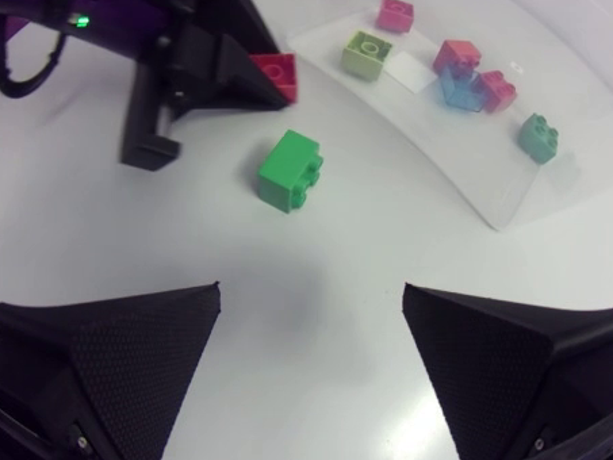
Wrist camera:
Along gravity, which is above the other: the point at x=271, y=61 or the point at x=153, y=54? the point at x=153, y=54
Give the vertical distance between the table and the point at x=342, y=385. approx. 0 millimetres
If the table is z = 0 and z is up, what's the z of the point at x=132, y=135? approx. 62 millimetres
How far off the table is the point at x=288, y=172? approx. 31 millimetres
